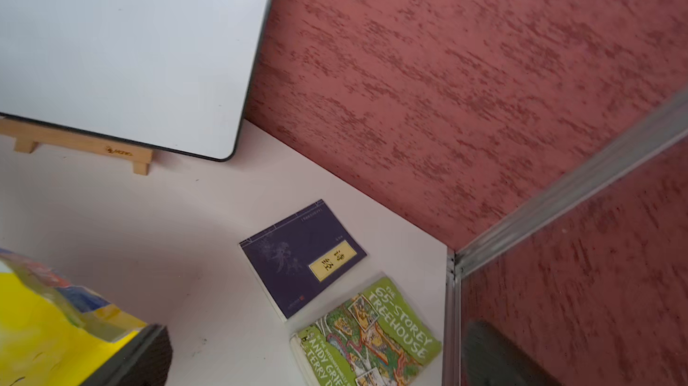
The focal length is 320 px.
tcp to the dark blue book along the approach axis, how far
13.6 in.
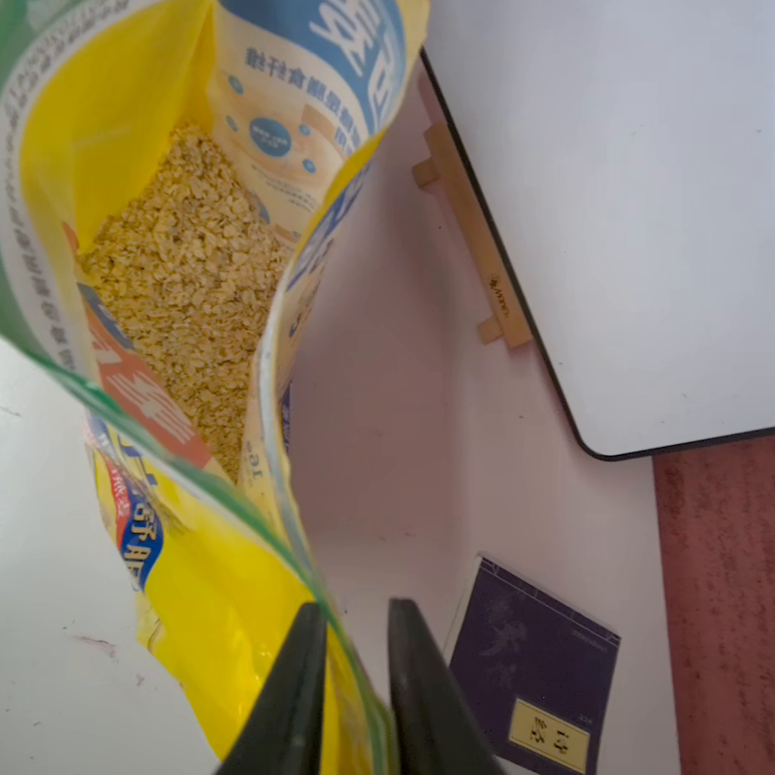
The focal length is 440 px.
tcp to the dark blue book along the approach axis, how far
7.3 in.
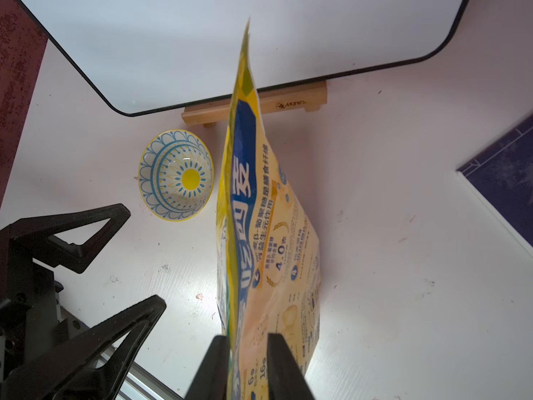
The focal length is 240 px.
tcp to the bowl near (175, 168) along the approach axis, how far
12.3 in.
